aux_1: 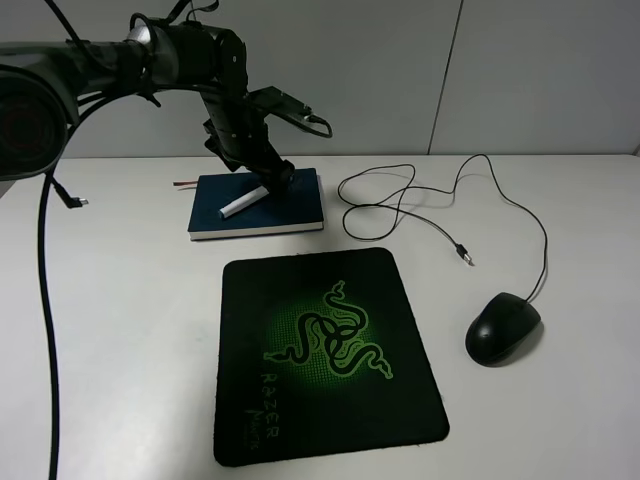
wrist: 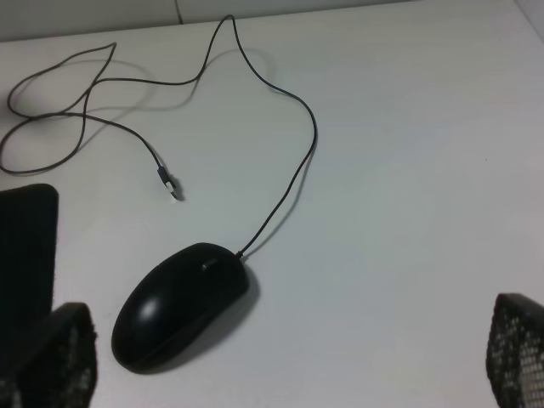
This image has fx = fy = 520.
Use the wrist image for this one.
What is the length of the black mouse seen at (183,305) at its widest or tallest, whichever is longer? Around 4.4 in long.
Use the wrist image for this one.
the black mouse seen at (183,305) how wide It measures about 2.3 in.
